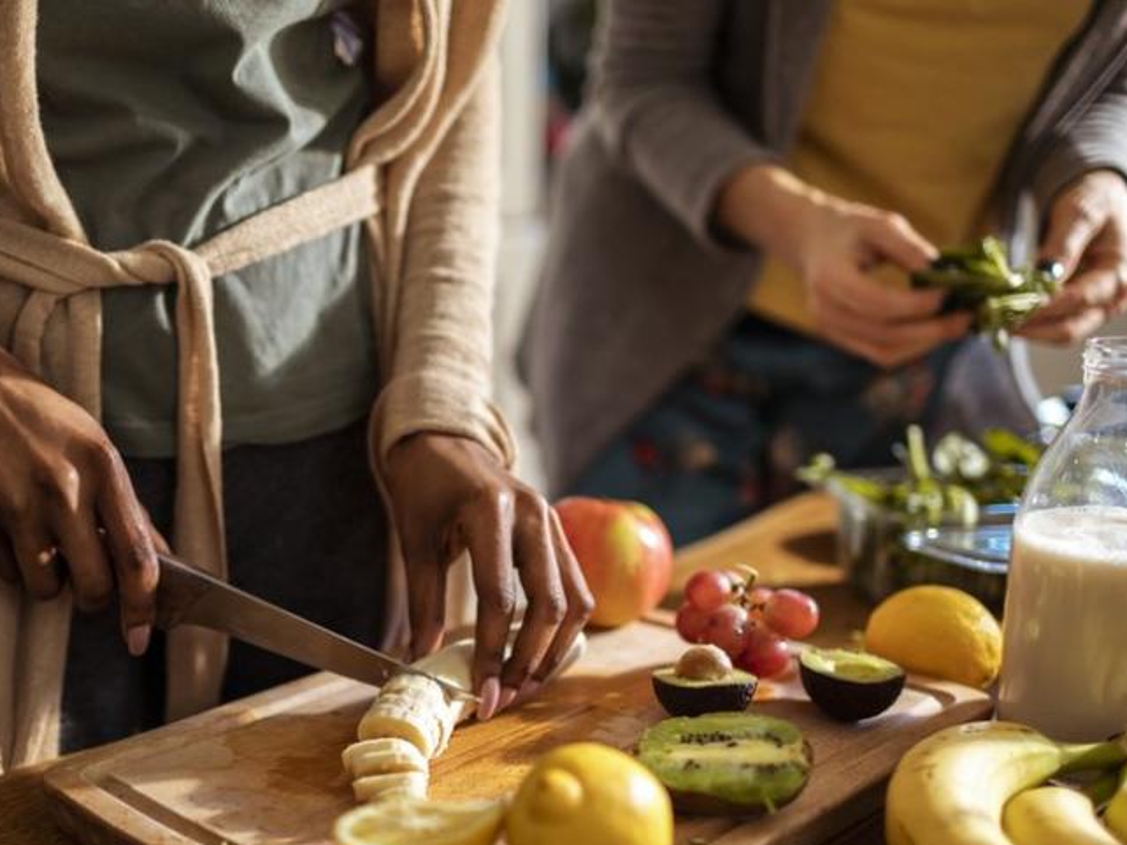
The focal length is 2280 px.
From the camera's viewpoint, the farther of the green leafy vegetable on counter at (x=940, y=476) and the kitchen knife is the green leafy vegetable on counter.
